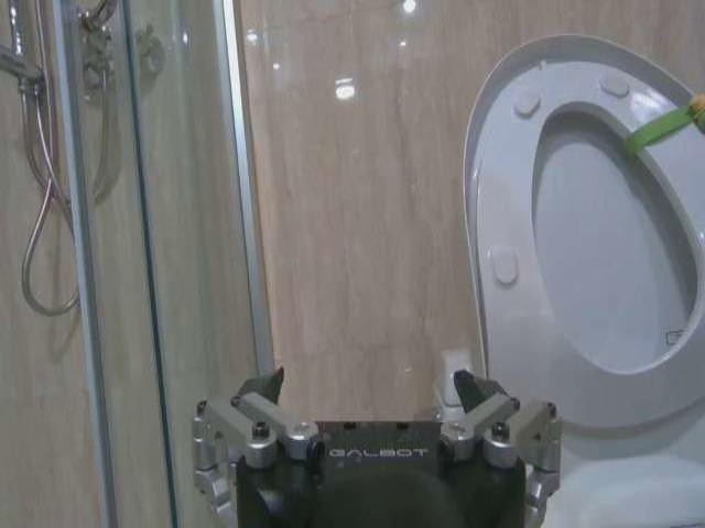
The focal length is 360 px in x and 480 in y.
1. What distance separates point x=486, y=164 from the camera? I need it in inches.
21.4 in or so.
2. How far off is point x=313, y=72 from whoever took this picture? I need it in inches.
33.4 in from the camera.
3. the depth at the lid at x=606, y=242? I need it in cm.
Approximately 54.4 cm.
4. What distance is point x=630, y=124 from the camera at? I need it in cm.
The depth is 52.0 cm.
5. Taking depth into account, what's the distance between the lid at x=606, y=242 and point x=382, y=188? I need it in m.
I'd say 0.455 m.
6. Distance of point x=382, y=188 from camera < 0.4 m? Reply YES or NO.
NO
